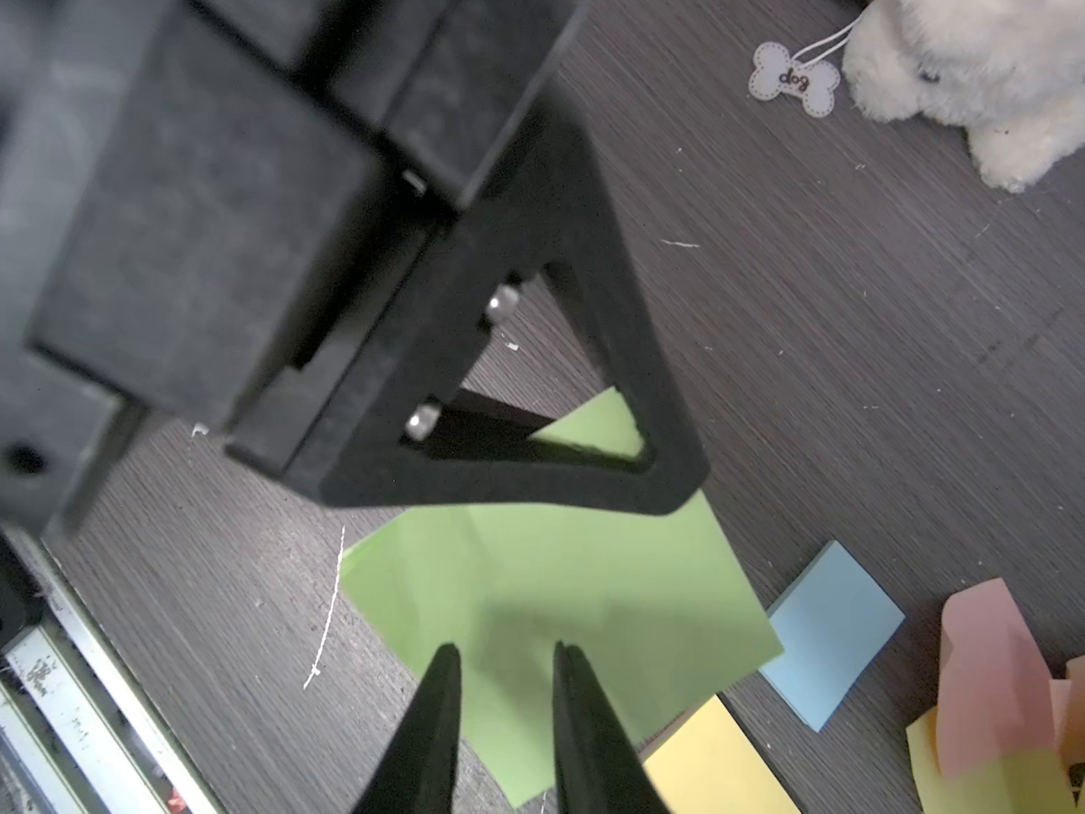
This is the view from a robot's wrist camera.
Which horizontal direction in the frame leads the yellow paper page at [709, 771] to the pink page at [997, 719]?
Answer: Right.
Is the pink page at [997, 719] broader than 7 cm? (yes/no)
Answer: No.
